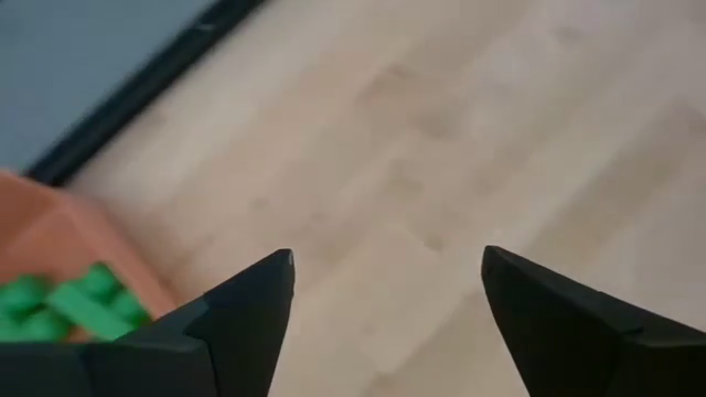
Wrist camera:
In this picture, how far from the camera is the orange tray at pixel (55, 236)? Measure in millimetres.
About 287 millimeters.

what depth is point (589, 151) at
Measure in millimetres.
About 305 millimeters.

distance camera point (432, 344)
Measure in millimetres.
About 297 millimeters.

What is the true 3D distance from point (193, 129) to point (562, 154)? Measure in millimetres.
About 314 millimeters.

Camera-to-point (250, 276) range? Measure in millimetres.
About 82 millimeters.

